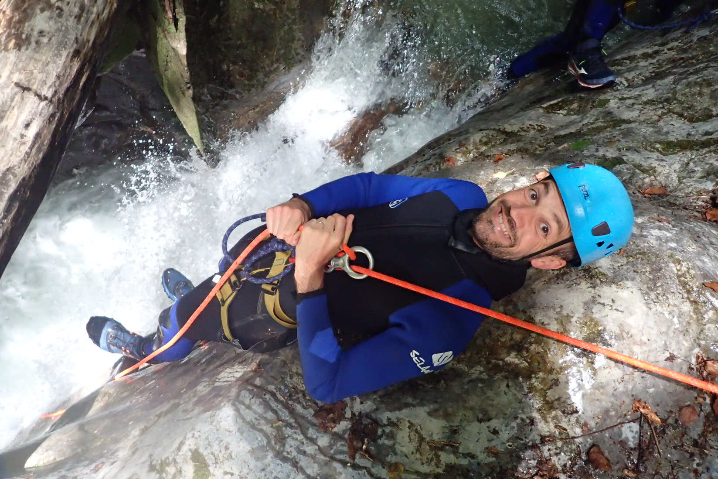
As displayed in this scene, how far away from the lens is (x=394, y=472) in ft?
7.64

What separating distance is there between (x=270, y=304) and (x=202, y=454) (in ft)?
3.21

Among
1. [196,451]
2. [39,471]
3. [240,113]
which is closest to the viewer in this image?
[196,451]

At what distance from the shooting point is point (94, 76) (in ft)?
9.95

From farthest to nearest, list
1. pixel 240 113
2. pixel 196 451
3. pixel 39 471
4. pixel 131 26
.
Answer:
pixel 240 113, pixel 131 26, pixel 39 471, pixel 196 451

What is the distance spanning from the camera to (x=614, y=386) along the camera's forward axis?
2458 millimetres

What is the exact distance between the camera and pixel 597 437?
93.2 inches

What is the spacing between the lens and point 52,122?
8.83ft

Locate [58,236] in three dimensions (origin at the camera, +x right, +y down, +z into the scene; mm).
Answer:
(-4119, -44, 5515)

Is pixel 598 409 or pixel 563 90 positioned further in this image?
pixel 563 90

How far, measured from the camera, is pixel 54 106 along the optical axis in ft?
8.82

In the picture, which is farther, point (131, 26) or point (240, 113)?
point (240, 113)

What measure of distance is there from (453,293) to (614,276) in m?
1.16

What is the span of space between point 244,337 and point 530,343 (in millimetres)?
1997

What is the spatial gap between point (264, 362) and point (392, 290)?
116 cm

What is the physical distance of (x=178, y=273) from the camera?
4.48 metres

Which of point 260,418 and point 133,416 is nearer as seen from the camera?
point 260,418

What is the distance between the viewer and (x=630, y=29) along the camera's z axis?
561 centimetres

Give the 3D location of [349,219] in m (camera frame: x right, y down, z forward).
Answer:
(-0.05, -0.11, 2.25)

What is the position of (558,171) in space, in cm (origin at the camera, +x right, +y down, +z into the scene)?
(118, -40, 250)

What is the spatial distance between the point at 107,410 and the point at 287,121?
12.4 ft

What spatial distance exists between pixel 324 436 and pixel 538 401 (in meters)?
1.29

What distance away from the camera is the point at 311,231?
84.9 inches
